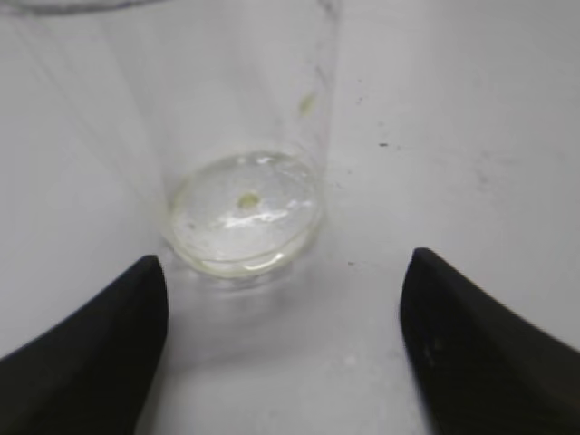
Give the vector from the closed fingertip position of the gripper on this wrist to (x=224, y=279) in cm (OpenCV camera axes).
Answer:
(-1.8, -0.3, 0.6)

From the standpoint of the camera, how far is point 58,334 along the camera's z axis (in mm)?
81

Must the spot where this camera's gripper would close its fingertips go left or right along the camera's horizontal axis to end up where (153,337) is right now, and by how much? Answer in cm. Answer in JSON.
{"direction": "left", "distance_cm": 3.3}

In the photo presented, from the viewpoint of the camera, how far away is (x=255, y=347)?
114mm

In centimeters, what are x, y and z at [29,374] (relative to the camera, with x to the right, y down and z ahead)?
(-4.0, 2.7, 6.9)

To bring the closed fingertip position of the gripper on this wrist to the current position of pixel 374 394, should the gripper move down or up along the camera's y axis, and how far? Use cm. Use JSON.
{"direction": "down", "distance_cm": 1.9}

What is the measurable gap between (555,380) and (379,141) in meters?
0.096

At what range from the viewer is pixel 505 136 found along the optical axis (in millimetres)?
144

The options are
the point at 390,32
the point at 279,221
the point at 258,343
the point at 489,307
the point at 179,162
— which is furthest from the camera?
the point at 390,32

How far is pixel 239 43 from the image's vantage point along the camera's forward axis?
19.8 cm

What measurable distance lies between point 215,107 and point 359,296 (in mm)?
96

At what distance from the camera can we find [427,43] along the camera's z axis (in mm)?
178

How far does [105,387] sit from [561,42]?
18.6 centimetres

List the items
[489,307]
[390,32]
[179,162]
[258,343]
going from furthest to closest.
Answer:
[390,32] > [179,162] > [258,343] > [489,307]

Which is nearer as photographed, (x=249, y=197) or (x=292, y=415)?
(x=292, y=415)

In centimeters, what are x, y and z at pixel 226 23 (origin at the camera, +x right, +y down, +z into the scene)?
(-3.1, -8.4, 21.1)

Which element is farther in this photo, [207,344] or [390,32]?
[390,32]

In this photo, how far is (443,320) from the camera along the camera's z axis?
0.328 ft

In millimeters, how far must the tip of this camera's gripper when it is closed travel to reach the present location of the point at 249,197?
37

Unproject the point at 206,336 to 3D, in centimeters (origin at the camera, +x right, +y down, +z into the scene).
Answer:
(-2.3, 3.6, 11.8)

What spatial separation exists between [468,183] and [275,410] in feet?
0.278

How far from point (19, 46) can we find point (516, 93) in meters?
0.230

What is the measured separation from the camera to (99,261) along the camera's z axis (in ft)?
0.449

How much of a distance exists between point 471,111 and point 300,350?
0.100 meters

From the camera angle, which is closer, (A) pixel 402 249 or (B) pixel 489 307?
(B) pixel 489 307

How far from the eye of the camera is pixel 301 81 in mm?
175

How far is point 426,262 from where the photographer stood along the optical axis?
0.114m
